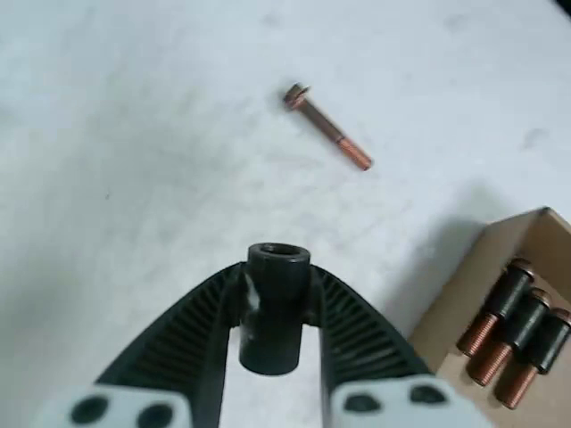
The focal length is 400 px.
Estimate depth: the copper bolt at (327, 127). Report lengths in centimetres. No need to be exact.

25 cm.

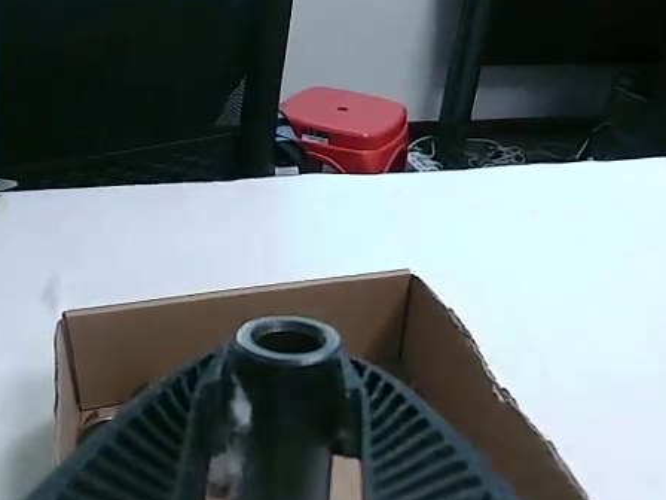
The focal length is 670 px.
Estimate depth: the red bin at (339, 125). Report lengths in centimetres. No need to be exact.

130 cm.

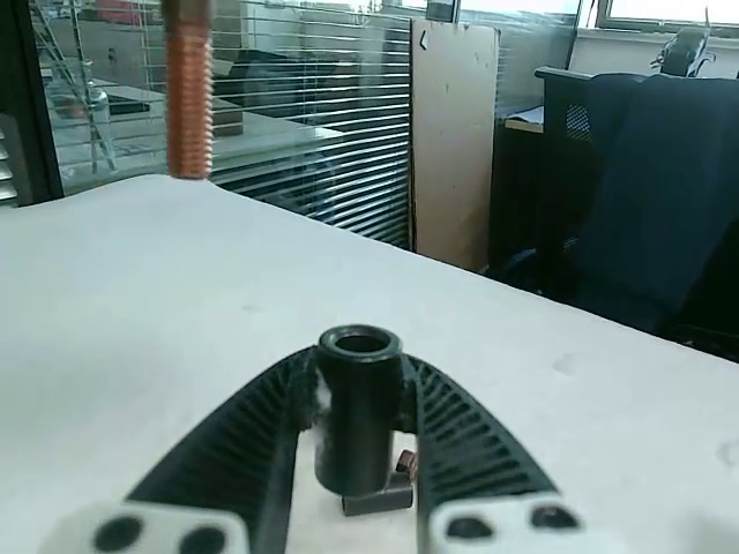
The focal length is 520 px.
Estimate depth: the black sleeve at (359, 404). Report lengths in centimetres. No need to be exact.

11 cm.

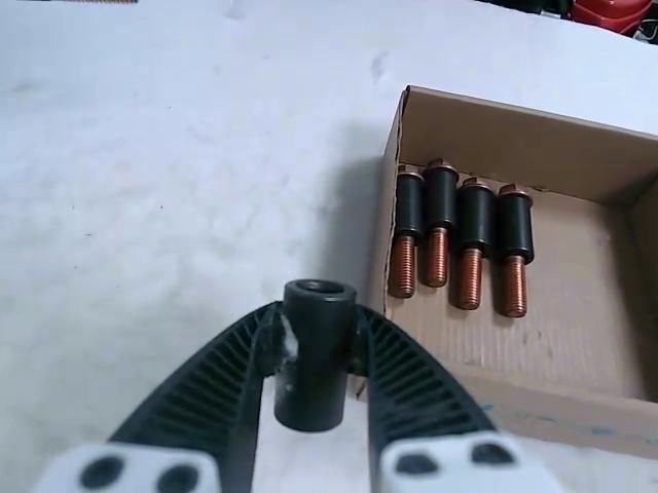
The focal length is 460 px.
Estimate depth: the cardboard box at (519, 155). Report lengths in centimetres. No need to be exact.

26 cm.

